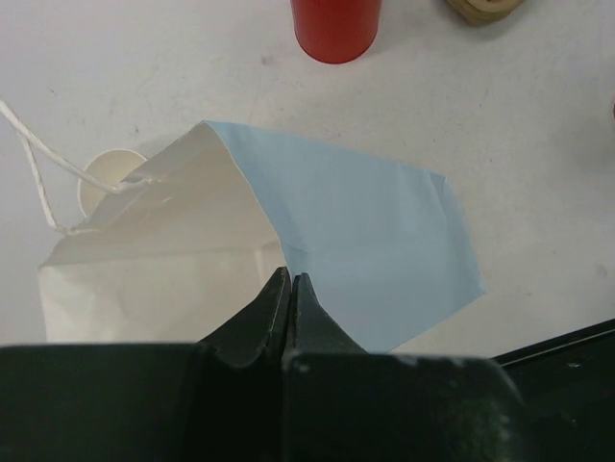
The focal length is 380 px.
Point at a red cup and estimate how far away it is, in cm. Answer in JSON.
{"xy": [336, 31], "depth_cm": 40.9}
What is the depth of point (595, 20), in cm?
45.2
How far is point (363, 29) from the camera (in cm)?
42.2
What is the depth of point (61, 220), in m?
0.499
